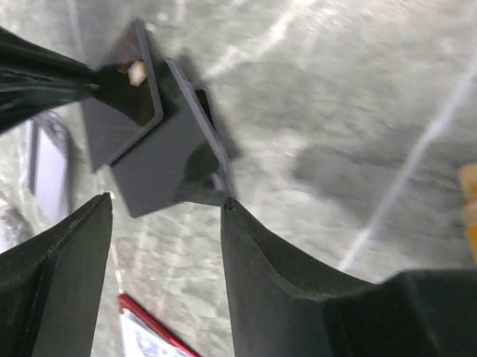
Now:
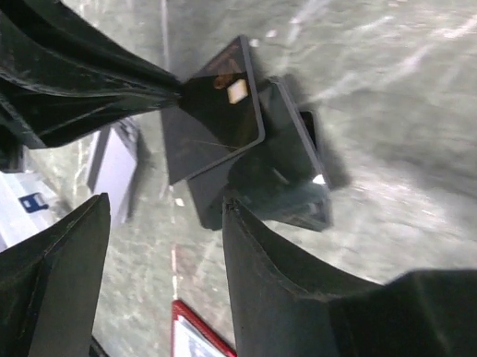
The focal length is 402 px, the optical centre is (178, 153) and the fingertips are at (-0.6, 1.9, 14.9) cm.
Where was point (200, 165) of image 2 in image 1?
[114, 150]
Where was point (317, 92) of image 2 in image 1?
[208, 69]
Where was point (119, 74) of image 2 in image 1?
[20, 68]
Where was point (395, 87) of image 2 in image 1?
[269, 56]
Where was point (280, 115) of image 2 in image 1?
[175, 94]
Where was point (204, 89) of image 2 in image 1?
[112, 77]
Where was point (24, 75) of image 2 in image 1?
out of view
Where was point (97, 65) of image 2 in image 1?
out of view
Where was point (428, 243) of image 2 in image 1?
[317, 206]
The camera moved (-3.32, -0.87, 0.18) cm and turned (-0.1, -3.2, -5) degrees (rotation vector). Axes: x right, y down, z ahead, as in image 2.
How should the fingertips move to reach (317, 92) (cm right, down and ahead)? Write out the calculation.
Match in image 1: (208, 69)
Lens distortion: small
Without the rotation = (208, 69) rotated by (0.1, 3.2, 5) degrees = (238, 72)
Parallax in x = 238 - 317 = -79 px
Pixels from centre = 238 - 178 = 60 px
Depth = (focal length × move right - pixels from centre × move ahead) / parallax = (402 × (-3.32) - 60 × 0.18) / (-79) = (-1334.64 - 10.8) / (-79) = -1345.44 / (-79) = 17.0 cm
Right of the camera = (x - centre x) × depth / focal length = (317 - 178) × 17.0 / 402 = 5.9 cm
Down from the camera = (y - centre y) × depth / focal length = (92 - 153) × 17.0 / 402 = -2.6 cm
From the fingertips = (right, down, depth) - fingertips = (5.9, -2.6, 17.0) - (-0.6, 1.9, 14.9) = (6.5, -4.5, 2.1) cm
Between the fingers? no
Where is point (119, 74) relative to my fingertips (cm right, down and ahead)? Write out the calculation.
Match in image 1: (20, 68)
Lens distortion: small
Without the rotation = (20, 68) rotated by (0.1, 3.2, 5) degrees = (53, 57)
Parallax in x = 53 - 119 = -66 px
Pixels from centre = 53 - 178 = -125 px
Depth = (focal length × move right - pixels from centre × move ahead) / parallax = (402 × (-3.32) - (-125) × 0.18) / (-66) = (-1334.64 - (-22.5)) / (-66) = -1312.14 / (-66) = 19.9 cm
Right of the camera = (x - centre x) × depth / focal length = (119 - 178) × 19.9 / 402 = -2.9 cm
Down from the camera = (y - centre y) × depth / focal length = (74 - 153) × 19.9 / 402 = -3.9 cm
From the fingertips = (right, down, depth) - fingertips = (-2.9, -3.9, 19.9) - (-0.6, 1.9, 14.9) = (-2.3, -5.8, 5.0) cm
Between the fingers? no
